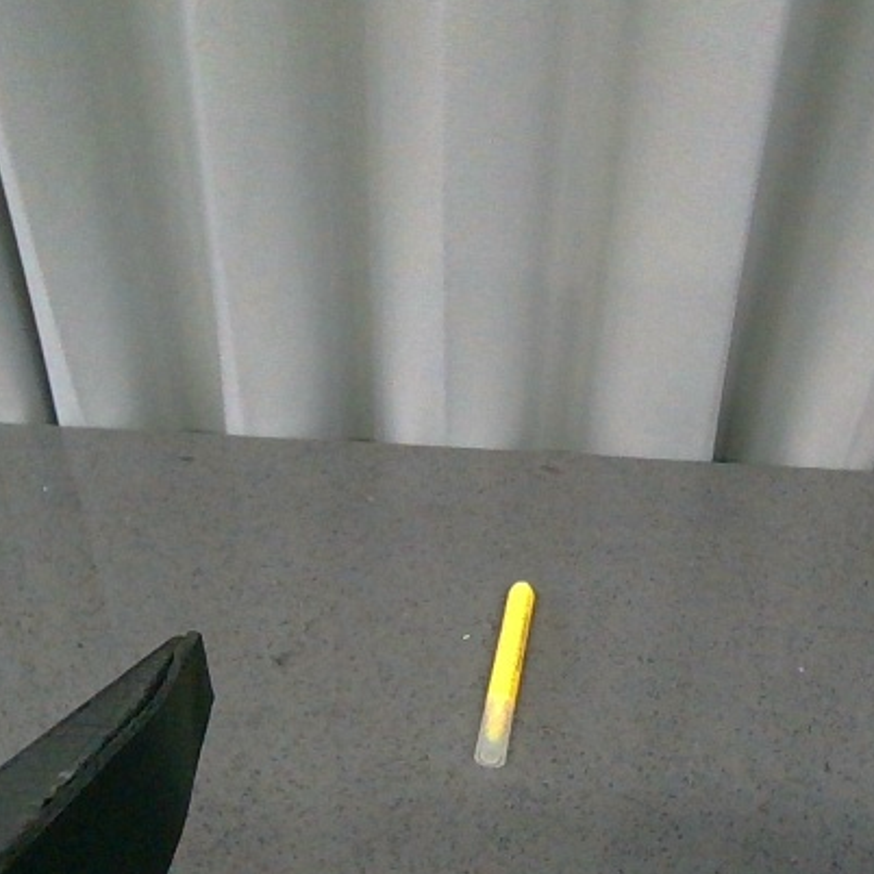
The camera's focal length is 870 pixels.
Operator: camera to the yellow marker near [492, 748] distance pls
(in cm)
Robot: 42.5
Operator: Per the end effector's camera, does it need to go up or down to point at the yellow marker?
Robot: down
